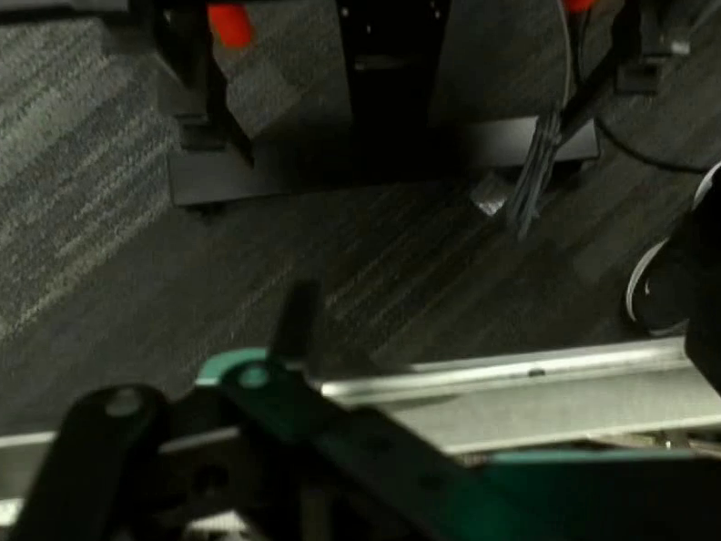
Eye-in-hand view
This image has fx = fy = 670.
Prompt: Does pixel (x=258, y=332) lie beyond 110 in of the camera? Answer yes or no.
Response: no

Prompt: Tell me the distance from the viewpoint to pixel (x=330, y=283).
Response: 47.1 in

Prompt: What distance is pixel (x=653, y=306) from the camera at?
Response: 43.6 in

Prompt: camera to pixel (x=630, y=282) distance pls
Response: 45.0 in

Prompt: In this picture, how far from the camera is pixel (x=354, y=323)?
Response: 46.7 in

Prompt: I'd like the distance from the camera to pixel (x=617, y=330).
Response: 45.4 in

